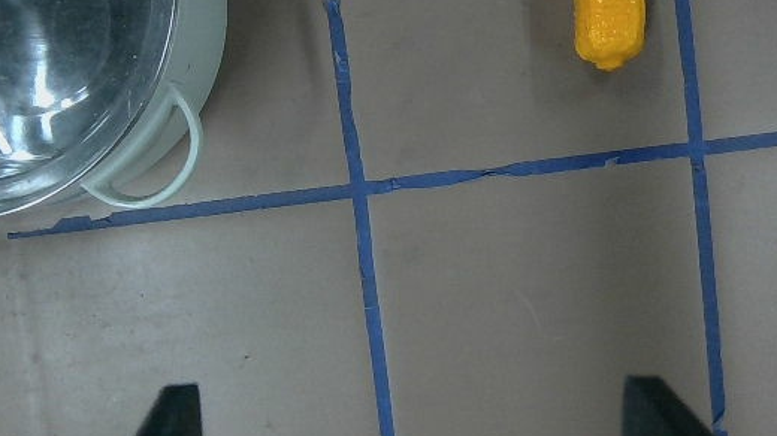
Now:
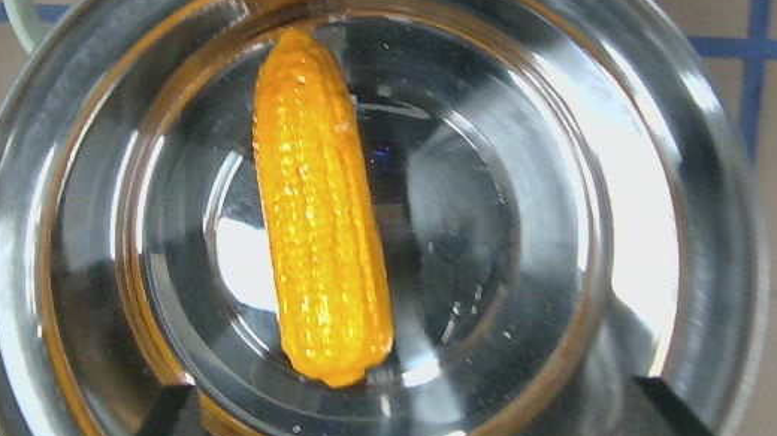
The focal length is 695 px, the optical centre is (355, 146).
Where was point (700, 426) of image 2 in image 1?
on the gripper
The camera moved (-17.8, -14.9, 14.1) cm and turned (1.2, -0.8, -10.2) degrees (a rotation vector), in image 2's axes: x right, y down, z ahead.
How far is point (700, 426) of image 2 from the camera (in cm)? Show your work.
Match in image 1: it moves with the camera, so can't triangulate
Depth ≈ 12.1 cm
